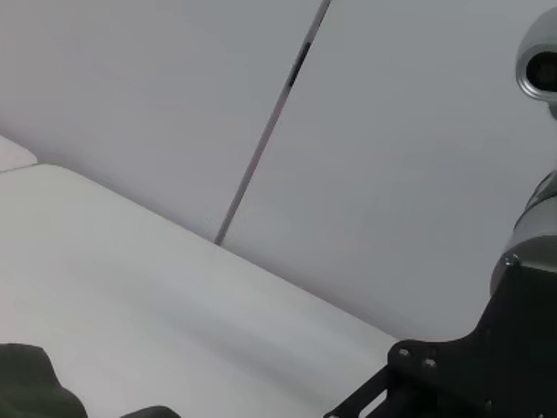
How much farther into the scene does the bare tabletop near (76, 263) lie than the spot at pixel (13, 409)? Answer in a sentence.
My estimate is 22.5 cm.
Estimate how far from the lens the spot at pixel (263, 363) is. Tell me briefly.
Roughly 63.0 cm from the viewpoint.
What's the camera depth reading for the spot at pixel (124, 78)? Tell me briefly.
82.9 cm or so.
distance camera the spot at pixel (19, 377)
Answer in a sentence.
It's 46.1 cm away.
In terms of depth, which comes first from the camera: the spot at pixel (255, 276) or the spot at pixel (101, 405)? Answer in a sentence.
The nearer one is the spot at pixel (101, 405).
